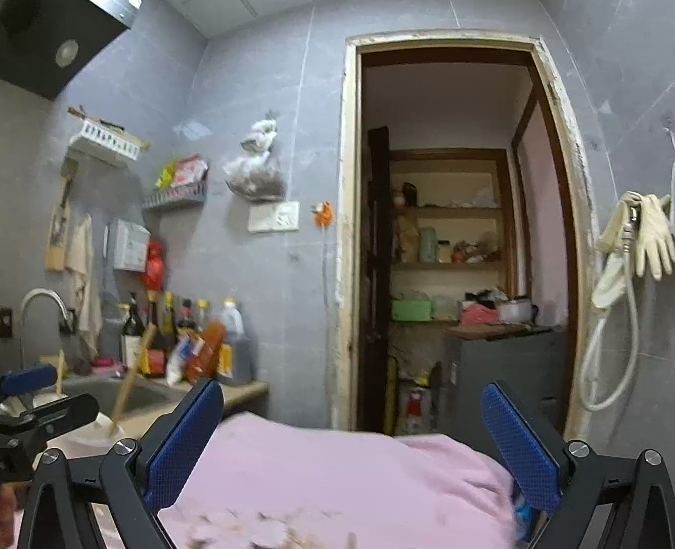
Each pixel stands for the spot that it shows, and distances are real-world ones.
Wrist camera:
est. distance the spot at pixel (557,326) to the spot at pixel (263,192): 1248 millimetres
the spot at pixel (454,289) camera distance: 2026 millimetres
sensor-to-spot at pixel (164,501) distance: 61 millimetres
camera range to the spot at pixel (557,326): 1059 millimetres
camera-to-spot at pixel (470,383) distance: 1047 millimetres
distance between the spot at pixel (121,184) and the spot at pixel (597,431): 1758 millimetres
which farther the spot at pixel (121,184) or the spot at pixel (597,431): the spot at pixel (121,184)
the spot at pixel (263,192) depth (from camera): 909 millimetres
